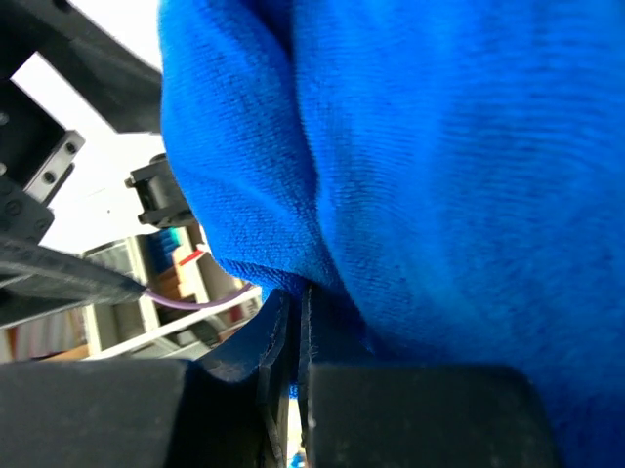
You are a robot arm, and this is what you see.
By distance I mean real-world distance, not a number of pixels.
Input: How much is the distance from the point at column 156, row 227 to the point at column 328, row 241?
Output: 399 millimetres.
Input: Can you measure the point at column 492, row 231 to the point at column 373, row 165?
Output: 32 millimetres.
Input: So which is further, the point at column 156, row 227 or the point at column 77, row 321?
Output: The point at column 77, row 321.
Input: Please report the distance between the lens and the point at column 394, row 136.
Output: 82 millimetres.
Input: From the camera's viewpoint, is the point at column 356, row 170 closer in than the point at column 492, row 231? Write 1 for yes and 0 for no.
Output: 0
